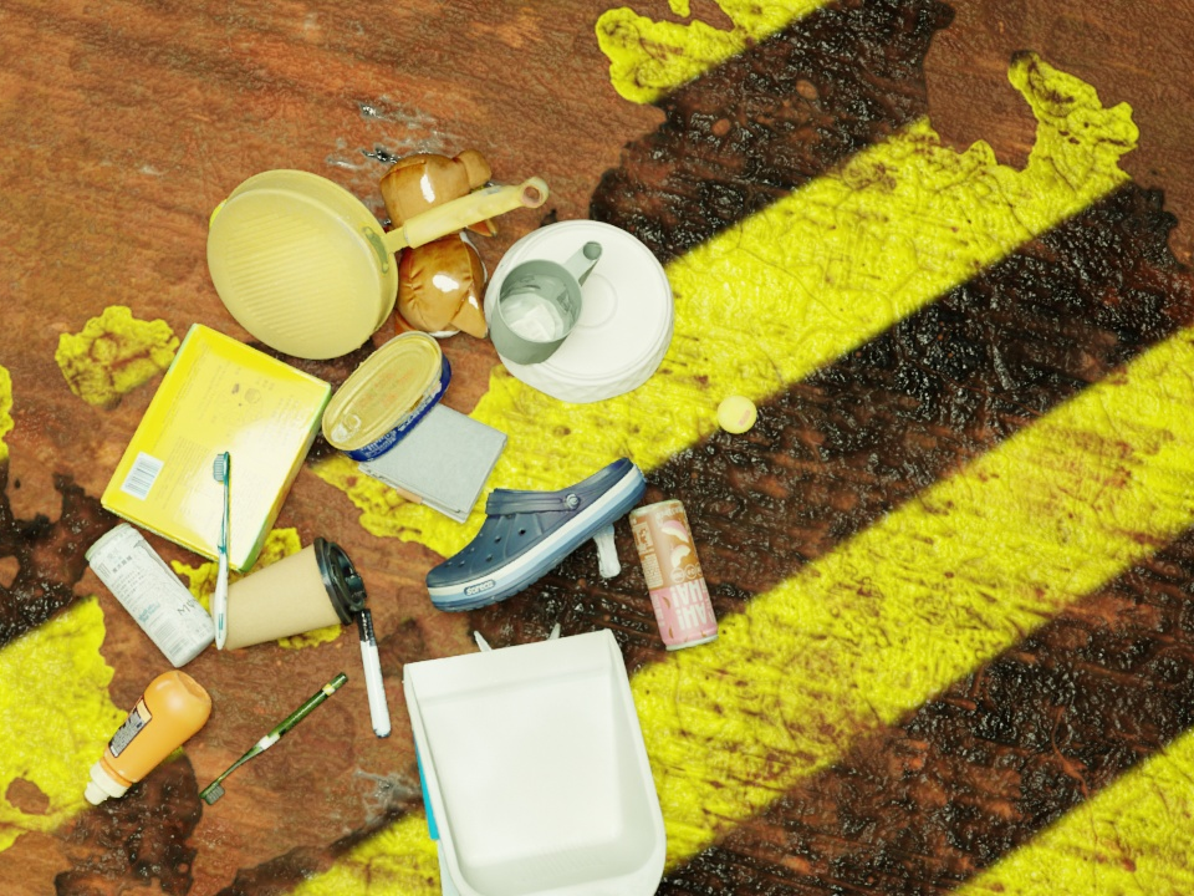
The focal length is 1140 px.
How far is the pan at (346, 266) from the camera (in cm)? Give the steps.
Opposite edges: (231, 193), (543, 204)
Real size ≈ 30.4 cm
Apparent size = √((543 - 231)² + (204 - 193)²) = 312 px
Depth = focal length · real size / apparent size = 1140 · 30.4 / 312 = 111.1 cm
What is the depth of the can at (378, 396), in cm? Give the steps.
Opposite edges: (333, 447), (438, 343)
Real size ≈ 15.0 cm
Apparent size = √((438 - 333)² + (447 - 343)²) = 148 px
Depth = focal length · real size / apparent size = 1140 · 15.0 / 148 = 115.5 cm
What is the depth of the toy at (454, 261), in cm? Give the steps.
Opposite edges: (424, 152), (444, 338)
Real size ≈ 19.5 cm
Apparent size = √((444 - 424)² + (338 - 152)²) = 187 px
Depth = focal length · real size / apparent size = 1140 · 19.5 / 187 = 118.9 cm
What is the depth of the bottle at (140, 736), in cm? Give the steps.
Opposite edges: (84, 796), (198, 683)
Real size ≈ 15.7 cm
Apparent size = √((198 - 84)² + (796 - 683)²) = 161 px
Depth = focal length · real size / apparent size = 1140 · 15.7 / 161 = 111.2 cm
